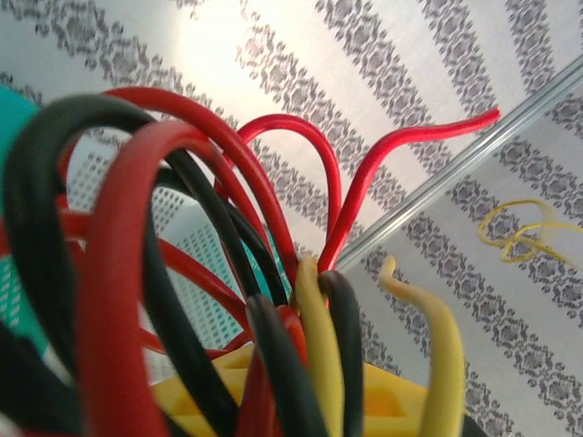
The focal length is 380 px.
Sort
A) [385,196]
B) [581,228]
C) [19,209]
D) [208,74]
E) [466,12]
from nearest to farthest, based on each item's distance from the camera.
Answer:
[19,209] < [208,74] < [466,12] < [581,228] < [385,196]

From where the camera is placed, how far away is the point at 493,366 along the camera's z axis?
2.444 feet

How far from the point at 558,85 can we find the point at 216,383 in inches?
40.99

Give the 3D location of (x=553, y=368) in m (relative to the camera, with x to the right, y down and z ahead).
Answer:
(0.479, 0.275, 0.692)

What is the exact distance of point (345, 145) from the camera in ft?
2.482

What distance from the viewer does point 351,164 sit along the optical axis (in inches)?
31.50

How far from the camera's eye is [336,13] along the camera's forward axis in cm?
56.8

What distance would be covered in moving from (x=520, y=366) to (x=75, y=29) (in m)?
0.902

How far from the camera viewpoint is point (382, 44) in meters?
0.636

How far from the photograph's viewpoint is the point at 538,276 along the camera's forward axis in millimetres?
759

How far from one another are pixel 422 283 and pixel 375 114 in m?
0.408

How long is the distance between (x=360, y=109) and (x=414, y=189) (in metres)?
0.319

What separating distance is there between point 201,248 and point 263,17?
34.8cm

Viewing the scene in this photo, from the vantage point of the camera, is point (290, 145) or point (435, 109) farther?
point (435, 109)

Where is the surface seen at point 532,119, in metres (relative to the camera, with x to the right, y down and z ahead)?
(0.548, -0.226, 0.874)

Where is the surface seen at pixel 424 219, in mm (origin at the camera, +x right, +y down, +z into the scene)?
(326, 4, 937)

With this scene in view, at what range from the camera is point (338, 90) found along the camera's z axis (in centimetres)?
66.3

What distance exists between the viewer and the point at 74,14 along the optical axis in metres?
0.437

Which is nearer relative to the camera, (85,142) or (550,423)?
(85,142)

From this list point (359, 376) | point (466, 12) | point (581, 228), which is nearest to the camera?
point (359, 376)

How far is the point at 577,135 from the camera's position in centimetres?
80.9

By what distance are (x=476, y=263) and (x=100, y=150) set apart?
0.763 m

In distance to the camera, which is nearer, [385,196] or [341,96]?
[341,96]
